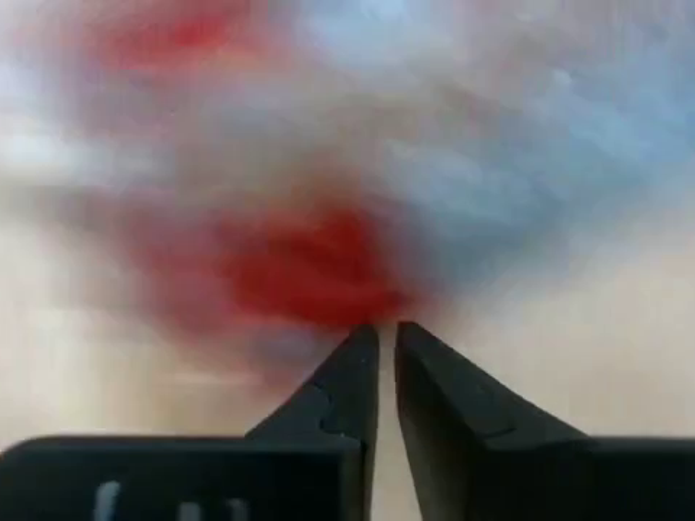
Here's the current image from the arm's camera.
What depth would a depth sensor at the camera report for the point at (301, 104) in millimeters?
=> 126 mm.
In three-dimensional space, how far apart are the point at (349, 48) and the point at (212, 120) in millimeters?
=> 42 mm.
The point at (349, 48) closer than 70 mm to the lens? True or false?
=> False.
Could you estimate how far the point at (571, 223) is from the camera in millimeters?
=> 116 mm.
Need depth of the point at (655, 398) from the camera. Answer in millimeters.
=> 107 mm.
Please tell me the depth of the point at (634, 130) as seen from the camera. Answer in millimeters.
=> 117 mm.
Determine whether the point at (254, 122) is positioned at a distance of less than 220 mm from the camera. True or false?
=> True.
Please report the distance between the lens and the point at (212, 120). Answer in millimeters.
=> 128 mm.
